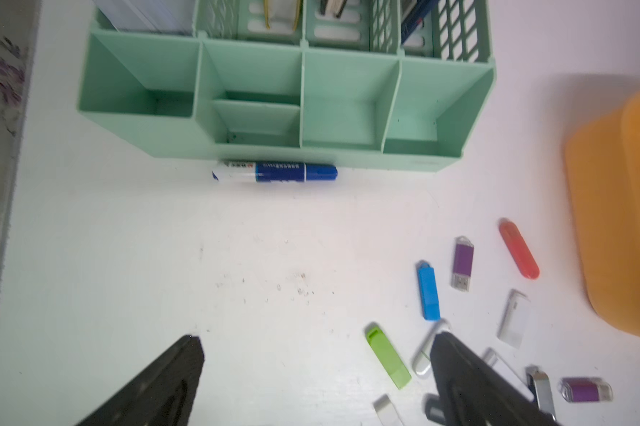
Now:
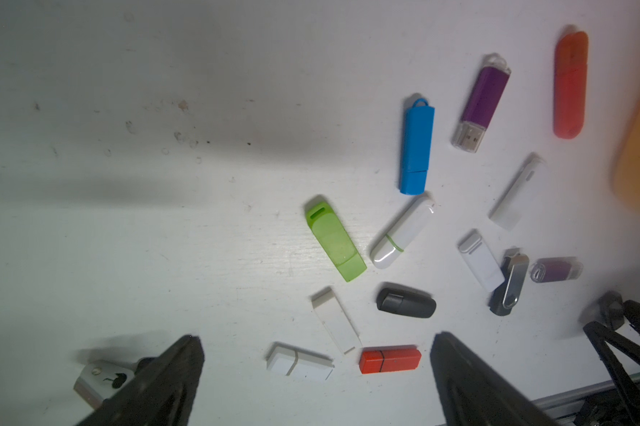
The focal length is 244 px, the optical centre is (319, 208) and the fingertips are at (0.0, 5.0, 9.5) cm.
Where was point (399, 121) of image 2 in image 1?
[414, 276]
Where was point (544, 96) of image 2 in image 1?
[504, 255]
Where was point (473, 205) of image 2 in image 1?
[481, 328]
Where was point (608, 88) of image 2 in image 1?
[548, 246]
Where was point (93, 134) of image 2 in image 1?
[262, 292]
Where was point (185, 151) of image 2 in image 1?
[302, 298]
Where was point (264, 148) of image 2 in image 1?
[341, 295]
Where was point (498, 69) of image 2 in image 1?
[465, 244]
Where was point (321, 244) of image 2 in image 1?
[377, 357]
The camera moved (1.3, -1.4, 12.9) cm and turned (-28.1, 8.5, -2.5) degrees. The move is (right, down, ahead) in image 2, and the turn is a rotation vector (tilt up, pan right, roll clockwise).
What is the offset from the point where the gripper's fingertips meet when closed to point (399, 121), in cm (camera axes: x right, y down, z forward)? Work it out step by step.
In image 1: (414, 276)
Lens distortion: small, but non-square pixels can throw off triangulation
Depth by eye ≈ 14.9 cm
Right of the camera ≈ 4.8 cm
Down from the camera ≈ -5.0 cm
Offset = (right, down, depth) - fingertips = (4.8, -5.0, 14.9) - (0.0, 5.0, 9.5) = (4.8, -10.0, 5.4) cm
Between the fingers? no
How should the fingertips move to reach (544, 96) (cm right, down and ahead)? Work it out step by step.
In image 1: (504, 255)
Lens distortion: small
Without the rotation = (504, 255) rotated by (28.1, -8.5, 2.5) degrees = (456, 141)
Disparity in x = 456 - 544 = -88 px
Pixels from centre = 456 - 319 = 137 px
Depth = (focal length · move right - pixels from centre · move ahead) / disparity = (244 · 1.3 - 137 · 12.9) / (-88) = (317.2 - 1767.3) / (-88) = -1450.1 / (-88) = 16.5 cm
Right of the camera ≈ 15.3 cm
Down from the camera ≈ -7.1 cm
Offset = (right, down, depth) - fingertips = (15.3, -7.1, 16.5) - (0.0, 5.0, 9.5) = (15.3, -12.1, 7.0) cm
Between the fingers? no
